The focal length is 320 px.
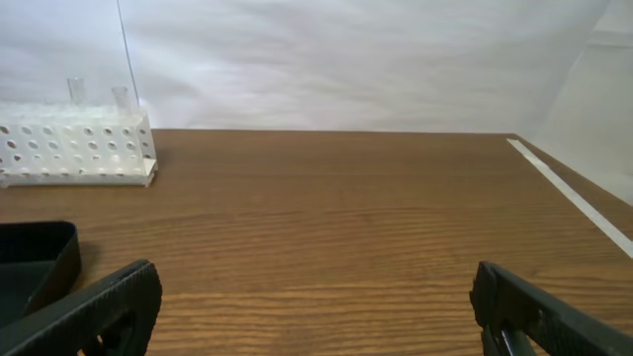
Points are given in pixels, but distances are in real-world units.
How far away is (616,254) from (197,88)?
65.4 centimetres

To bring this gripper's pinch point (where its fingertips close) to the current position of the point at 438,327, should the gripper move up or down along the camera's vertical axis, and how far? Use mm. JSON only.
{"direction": "down", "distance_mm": 101}

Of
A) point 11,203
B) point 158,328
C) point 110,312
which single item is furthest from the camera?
point 11,203

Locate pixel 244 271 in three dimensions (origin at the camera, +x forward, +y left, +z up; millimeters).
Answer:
(322, 72, -90)

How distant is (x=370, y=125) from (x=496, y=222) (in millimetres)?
310

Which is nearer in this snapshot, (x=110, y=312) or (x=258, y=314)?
(x=110, y=312)

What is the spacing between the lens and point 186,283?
0.304 metres

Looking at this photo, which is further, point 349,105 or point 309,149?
point 349,105

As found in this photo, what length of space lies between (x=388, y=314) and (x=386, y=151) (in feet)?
1.131

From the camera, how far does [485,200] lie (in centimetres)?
47.2

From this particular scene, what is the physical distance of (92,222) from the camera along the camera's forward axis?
365 mm

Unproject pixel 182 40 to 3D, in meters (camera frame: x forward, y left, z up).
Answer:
(0.525, 0.220, 0.231)

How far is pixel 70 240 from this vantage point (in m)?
0.273

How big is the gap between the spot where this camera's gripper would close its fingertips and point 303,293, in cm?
22.2

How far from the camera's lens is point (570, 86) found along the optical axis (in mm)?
668

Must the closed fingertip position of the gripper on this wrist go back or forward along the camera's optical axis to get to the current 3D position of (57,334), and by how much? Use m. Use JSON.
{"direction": "back", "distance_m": 0.034}

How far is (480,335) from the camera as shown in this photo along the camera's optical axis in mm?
280

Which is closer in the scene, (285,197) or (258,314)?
(258,314)

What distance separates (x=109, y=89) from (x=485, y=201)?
634mm

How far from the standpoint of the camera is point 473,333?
281 mm

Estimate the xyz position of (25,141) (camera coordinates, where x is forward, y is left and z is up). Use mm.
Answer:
(393, 358, 49)

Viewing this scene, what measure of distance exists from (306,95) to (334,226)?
12.00 inches

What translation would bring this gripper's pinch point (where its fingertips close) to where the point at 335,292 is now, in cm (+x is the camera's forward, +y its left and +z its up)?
(21.2, -1.8, -7.7)

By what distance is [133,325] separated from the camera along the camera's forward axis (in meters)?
0.087

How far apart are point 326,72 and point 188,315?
460 mm

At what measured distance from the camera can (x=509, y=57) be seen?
0.616 meters

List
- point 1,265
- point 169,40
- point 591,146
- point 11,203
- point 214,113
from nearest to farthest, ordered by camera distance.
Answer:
point 1,265 → point 11,203 → point 169,40 → point 214,113 → point 591,146
